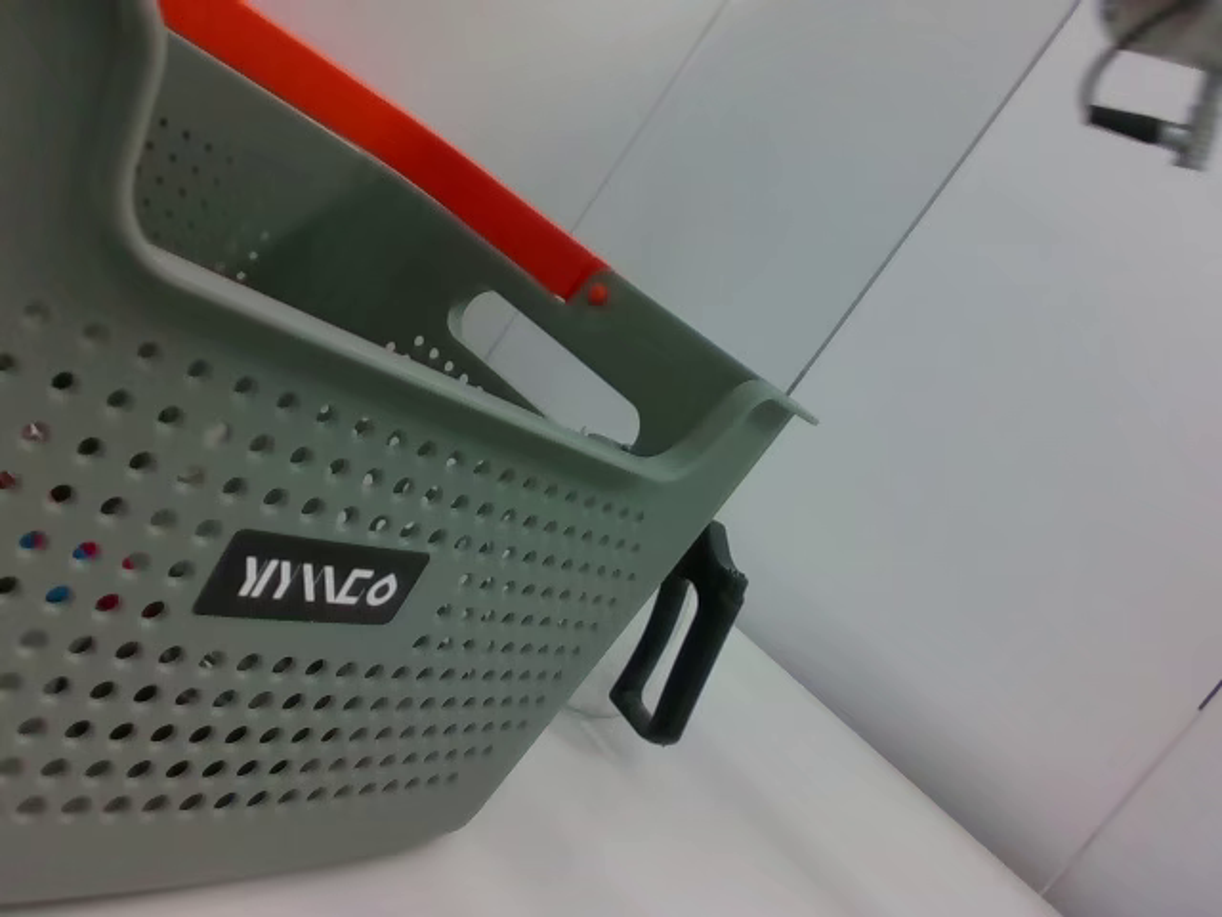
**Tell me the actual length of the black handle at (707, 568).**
~10.0 cm.

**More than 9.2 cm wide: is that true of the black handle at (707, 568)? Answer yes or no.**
No.

